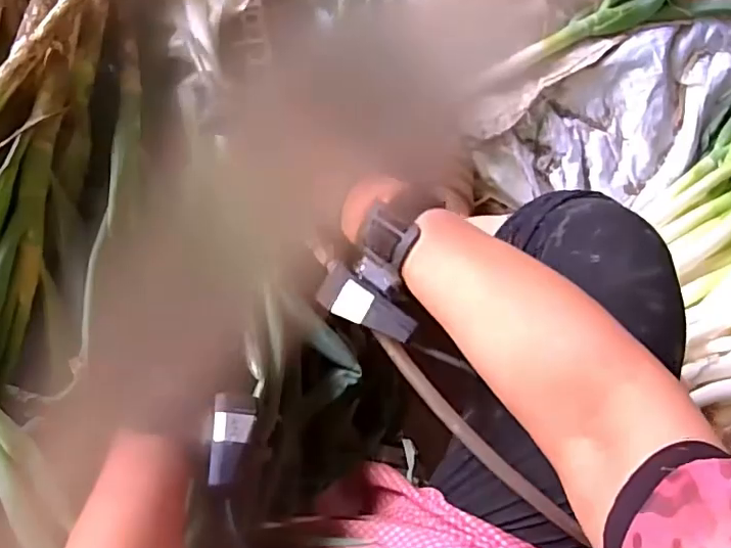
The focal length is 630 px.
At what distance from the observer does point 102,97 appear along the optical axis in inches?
22.48

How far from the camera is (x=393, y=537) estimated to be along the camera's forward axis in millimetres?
460

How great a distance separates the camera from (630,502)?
25.3cm

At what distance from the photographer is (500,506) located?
0.435m

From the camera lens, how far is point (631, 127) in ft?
3.213

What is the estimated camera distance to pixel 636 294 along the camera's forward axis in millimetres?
381

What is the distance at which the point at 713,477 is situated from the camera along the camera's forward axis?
0.235 metres

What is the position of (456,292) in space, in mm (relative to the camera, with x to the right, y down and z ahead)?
(54, 10, 366)

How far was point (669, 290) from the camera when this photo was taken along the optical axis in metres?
0.407

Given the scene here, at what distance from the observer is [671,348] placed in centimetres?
39.3
